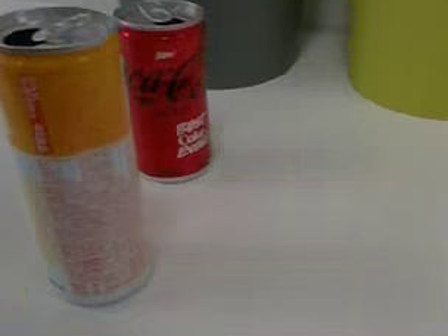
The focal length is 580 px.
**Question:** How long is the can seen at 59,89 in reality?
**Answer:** The estimated length of the can seen at 59,89 is 13.9 cm.

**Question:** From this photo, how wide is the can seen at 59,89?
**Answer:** In reality, the can seen at 59,89 is 4.7 cm wide.

